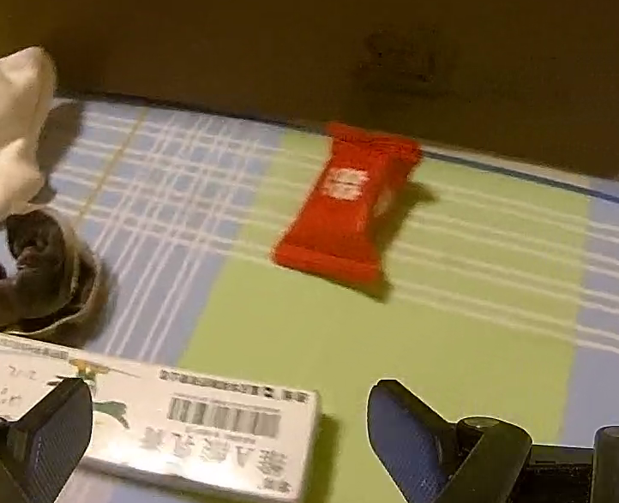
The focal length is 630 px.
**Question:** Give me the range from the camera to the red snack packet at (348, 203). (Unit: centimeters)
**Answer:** 25.1 centimeters from the camera.

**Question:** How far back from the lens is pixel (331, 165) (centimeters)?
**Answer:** Depth: 26.3 centimeters.

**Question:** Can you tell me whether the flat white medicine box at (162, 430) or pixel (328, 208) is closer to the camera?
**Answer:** The flat white medicine box at (162, 430) is closer.

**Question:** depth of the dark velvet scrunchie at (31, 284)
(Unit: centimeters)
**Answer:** About 23.0 centimeters.

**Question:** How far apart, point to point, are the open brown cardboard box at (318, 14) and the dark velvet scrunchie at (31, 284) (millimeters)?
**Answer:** About 153 millimeters apart.

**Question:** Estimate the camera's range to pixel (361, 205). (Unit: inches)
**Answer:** Its depth is about 9.8 inches.

